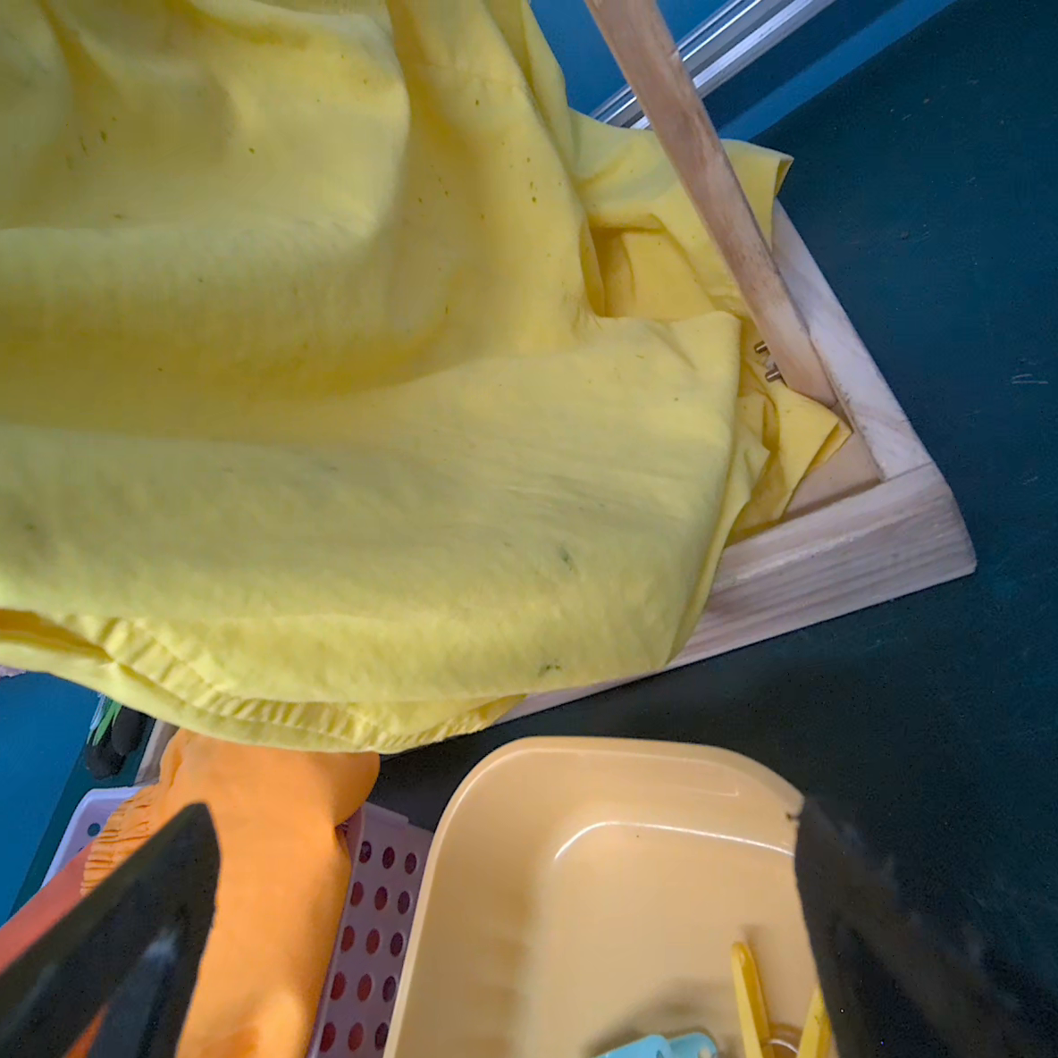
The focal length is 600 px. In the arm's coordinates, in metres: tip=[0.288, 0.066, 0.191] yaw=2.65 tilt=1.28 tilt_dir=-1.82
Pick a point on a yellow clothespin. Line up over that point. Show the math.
Yellow clothespin: at (753, 1014)
Where the gripper would land: (837, 975)
Offset right in the picture ≈ -0.028 m
Offset up in the picture ≈ -0.009 m
Picture right, in the arm's axes = (cos(yaw), sin(yaw)) = (cos(2.65), sin(2.65)) = (-0.882, 0.472)
Picture up, in the arm's axes = (-sin(yaw), cos(yaw)) = (-0.472, -0.882)
Move = offset right × picture right + offset up × picture up = -0.028 × (-0.882, 0.472) + (-0.009) × (-0.472, -0.882) = (0.029, -0.005) m
New position = tip + move = (0.288, 0.066) + (0.029, -0.005) = (0.317, 0.061) m
Distance to move = √(0.029² + (-0.005)²) = 0.029 m
Lined up to begin with (within 0.02 m)? 0.029 ≥ 0.02, so no
